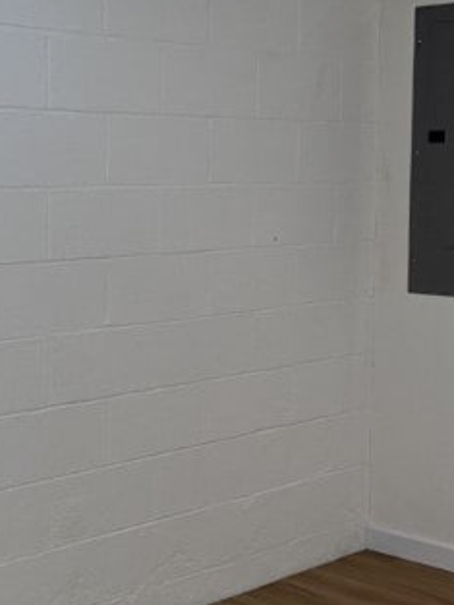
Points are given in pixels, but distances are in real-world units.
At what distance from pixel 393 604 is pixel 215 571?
602 millimetres

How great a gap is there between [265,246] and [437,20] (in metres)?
1.00

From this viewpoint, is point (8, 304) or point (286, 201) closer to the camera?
point (8, 304)

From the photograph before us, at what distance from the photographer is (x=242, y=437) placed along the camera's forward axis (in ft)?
13.7

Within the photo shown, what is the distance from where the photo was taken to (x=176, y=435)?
3970 mm

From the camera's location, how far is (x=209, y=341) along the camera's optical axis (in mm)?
4046

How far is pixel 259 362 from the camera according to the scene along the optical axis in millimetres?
4223

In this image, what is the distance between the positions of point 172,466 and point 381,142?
57.4 inches

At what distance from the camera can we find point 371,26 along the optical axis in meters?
4.50

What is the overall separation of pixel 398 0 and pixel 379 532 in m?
1.94

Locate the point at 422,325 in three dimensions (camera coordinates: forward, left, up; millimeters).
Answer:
(4502, -703, -84)

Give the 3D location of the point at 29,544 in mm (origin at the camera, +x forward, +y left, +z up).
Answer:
(3582, 565, -693)

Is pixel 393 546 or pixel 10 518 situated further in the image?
pixel 393 546

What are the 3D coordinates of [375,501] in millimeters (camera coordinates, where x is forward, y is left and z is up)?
(4689, -559, -748)

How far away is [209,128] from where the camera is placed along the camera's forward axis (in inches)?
157

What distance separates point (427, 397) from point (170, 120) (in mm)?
1421

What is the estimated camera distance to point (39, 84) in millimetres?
3503

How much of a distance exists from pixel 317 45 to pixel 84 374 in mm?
1460

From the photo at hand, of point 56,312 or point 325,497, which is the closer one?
point 56,312

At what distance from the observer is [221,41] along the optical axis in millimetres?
3991

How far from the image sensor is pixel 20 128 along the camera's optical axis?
11.4ft
